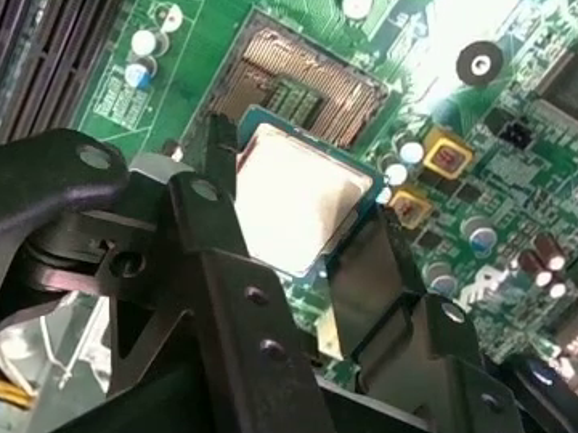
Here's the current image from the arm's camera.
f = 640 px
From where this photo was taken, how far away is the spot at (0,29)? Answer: ~15.4 cm
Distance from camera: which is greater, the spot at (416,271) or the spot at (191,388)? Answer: the spot at (416,271)
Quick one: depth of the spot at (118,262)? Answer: ~10.8 cm
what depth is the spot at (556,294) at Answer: ~19.5 cm
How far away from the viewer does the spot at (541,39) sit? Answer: ~16.9 cm
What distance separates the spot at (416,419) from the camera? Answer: ~9.7 cm
